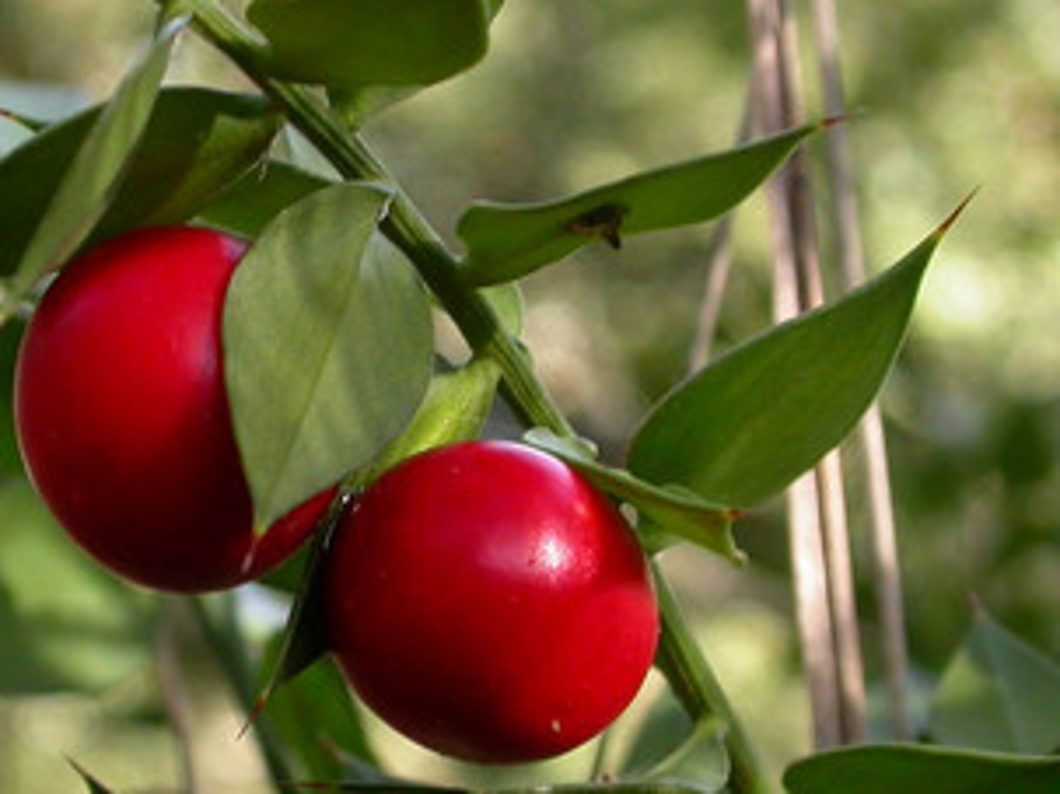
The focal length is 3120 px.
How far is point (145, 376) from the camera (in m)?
0.10
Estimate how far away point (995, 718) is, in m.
0.14
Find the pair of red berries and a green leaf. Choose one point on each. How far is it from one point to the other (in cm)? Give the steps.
Pair of red berries: pixel (407, 561), depth ≈ 10.3 cm
Green leaf: pixel (43, 162), depth ≈ 10.0 cm
Difference across the image ≈ 1.7 cm
Depth difference = 10.3 − 10.0 = 0.3 cm
Distance = √(difference across the image² + depth difference²) = √(1.7² + 0.3²) = 1.7 cm
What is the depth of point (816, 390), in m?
0.11
